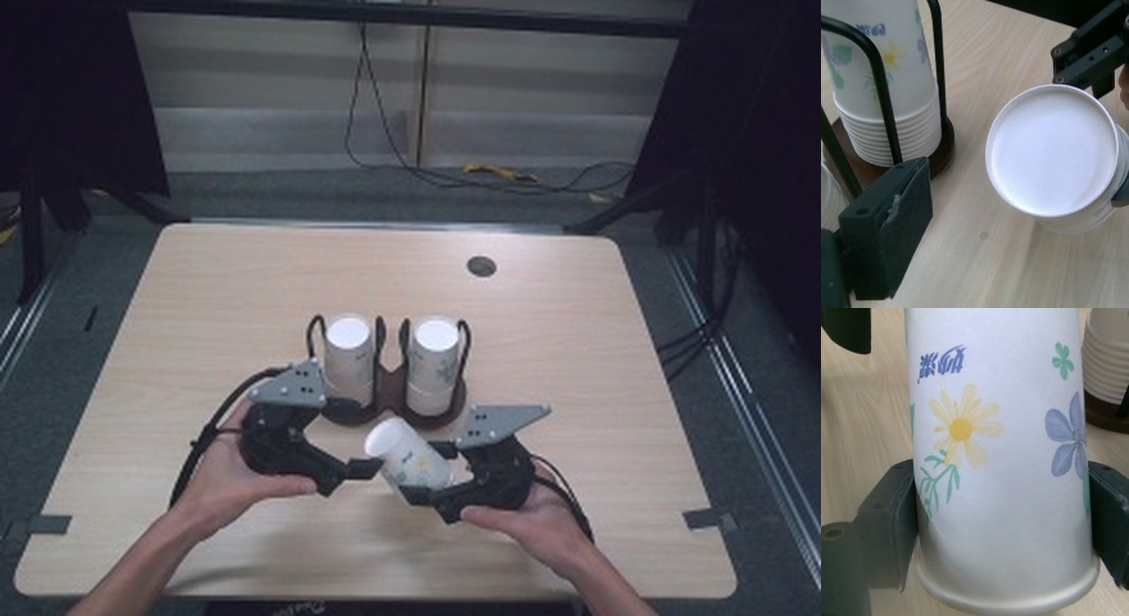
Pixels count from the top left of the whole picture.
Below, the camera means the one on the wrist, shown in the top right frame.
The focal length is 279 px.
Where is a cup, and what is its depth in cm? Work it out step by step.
Position in the image: (1055, 161)
Edge pixels: (1026, 212), (1093, 98)
Size in the image = sqrt((1093 - 1026)^2 + (212 - 98)^2) = 132 px
True size ≈ 5.3 cm
Depth = focal length * true size / size in the image = 279 * 5.3 / 132 = 11.2 cm
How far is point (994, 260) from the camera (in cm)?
19.8
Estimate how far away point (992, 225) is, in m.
0.21
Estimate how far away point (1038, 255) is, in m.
0.20
